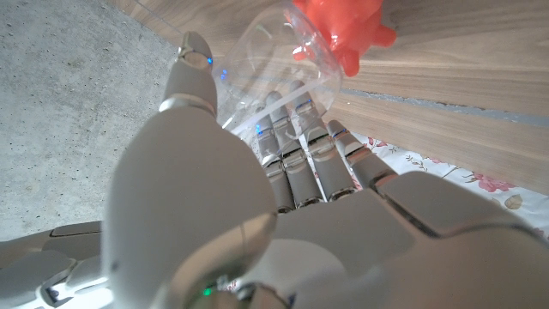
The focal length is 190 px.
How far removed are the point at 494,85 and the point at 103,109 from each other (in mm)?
842

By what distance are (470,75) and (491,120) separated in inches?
3.22

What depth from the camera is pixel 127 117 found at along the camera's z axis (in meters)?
0.646

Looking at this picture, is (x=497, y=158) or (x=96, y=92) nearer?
(x=497, y=158)

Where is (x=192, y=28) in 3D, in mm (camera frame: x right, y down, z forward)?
(-159, -245, 390)

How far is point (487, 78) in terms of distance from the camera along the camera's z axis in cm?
15.1

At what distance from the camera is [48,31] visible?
0.487 m

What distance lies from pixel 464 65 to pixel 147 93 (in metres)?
0.776

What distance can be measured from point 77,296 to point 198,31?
0.414 m

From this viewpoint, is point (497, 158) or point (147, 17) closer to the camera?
point (497, 158)

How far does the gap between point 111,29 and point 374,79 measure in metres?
0.714

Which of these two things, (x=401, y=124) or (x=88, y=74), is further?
(x=88, y=74)

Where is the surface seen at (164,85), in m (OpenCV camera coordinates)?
(-0.375, -0.241, 0.675)

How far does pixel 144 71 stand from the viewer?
2.065 ft

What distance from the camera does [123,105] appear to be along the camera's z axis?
627 millimetres

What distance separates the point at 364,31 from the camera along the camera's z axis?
4.73 inches

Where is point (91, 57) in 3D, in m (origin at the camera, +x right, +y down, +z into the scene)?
(-0.512, -0.269, 0.547)

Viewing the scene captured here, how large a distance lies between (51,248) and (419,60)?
385mm

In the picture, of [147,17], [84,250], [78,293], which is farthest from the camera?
[147,17]

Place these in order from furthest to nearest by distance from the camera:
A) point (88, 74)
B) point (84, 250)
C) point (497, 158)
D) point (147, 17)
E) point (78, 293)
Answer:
point (88, 74), point (147, 17), point (497, 158), point (84, 250), point (78, 293)

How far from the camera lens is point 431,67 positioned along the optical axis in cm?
16.9

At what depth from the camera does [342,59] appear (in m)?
0.129

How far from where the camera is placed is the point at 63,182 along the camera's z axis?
1.999ft
